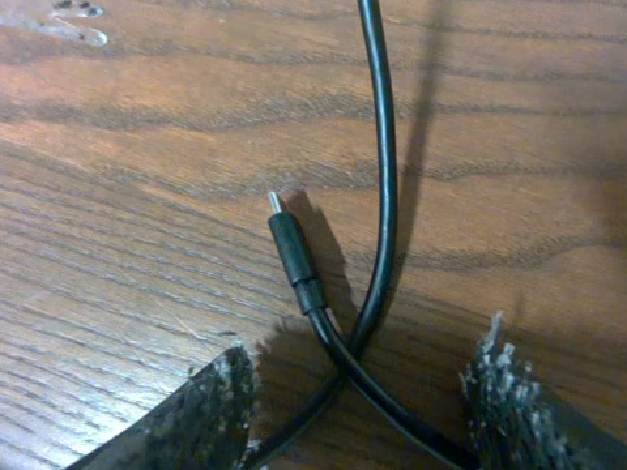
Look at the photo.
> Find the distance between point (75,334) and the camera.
0.118m
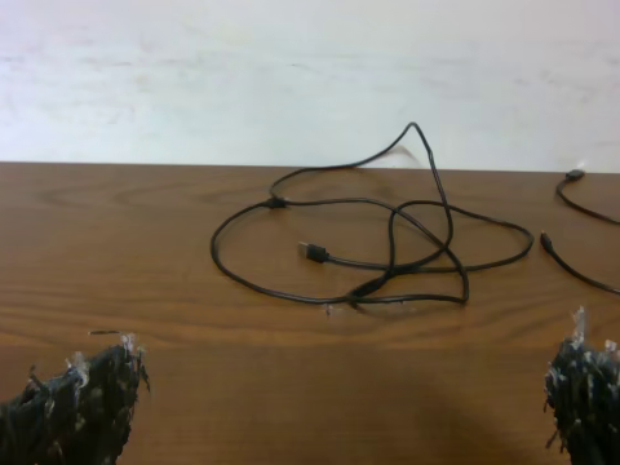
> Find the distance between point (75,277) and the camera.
0.396m
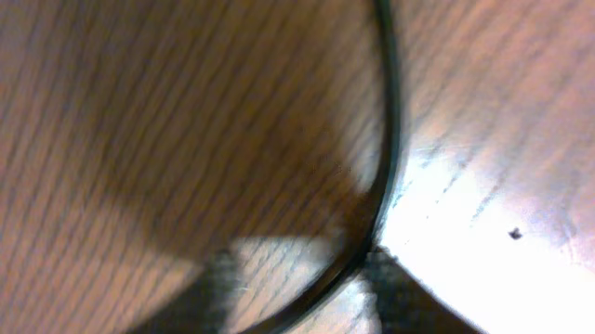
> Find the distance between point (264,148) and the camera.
0.084m
